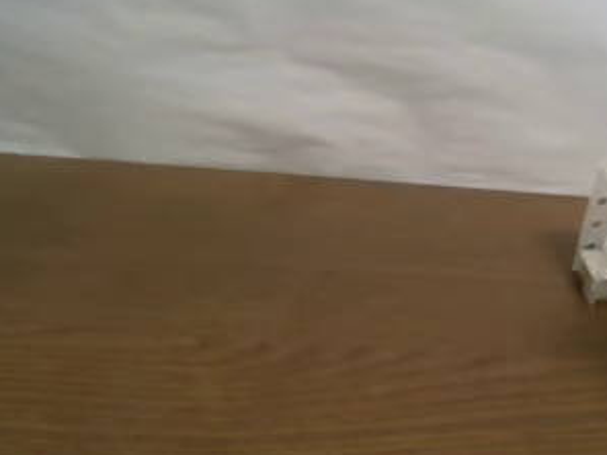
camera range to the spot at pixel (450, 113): 0.60 m
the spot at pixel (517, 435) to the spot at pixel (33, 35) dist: 0.51 m
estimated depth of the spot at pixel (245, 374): 0.38 m
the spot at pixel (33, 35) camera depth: 0.61 m
